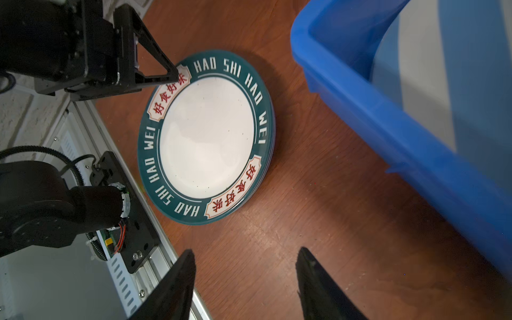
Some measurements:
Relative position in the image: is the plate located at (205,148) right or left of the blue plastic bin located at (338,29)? left
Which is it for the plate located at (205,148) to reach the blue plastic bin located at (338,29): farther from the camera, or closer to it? closer
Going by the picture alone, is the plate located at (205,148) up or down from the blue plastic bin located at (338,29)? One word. down
